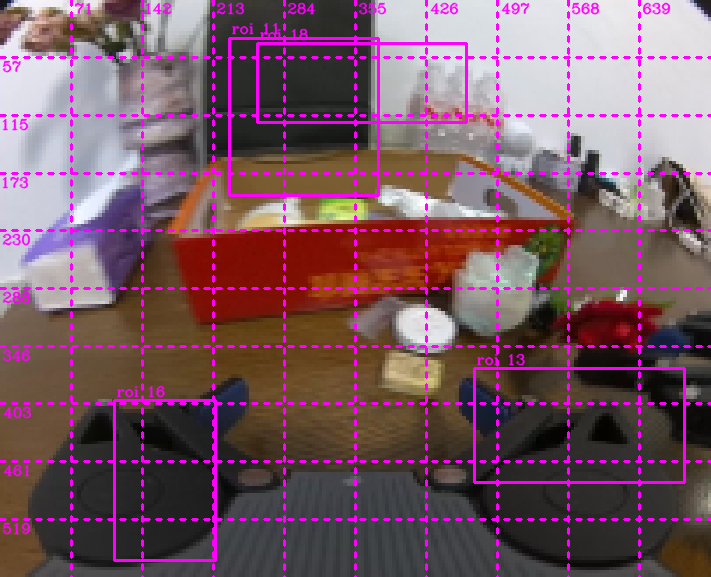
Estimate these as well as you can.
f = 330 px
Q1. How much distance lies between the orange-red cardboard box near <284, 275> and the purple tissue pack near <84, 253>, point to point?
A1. 17.6 cm.

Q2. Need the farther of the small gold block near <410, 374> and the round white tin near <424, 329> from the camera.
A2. The round white tin.

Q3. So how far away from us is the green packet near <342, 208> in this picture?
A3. 34.4 cm.

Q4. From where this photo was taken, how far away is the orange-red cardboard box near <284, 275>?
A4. 21.6 cm.

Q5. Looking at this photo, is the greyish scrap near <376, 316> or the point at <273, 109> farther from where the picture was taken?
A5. The point at <273, 109>.

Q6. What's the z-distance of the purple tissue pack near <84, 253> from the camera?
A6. 20.4 cm.

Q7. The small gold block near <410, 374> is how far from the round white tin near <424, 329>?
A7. 4.3 cm.

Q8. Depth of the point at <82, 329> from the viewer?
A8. 21.3 cm.

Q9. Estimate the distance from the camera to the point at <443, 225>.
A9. 22.1 cm.

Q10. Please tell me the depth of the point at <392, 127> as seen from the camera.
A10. 56.3 cm.

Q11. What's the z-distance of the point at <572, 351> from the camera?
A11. 21.3 cm.

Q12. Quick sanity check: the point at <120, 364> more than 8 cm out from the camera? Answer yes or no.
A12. Yes.

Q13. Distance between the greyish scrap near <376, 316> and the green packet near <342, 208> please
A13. 15.3 cm.

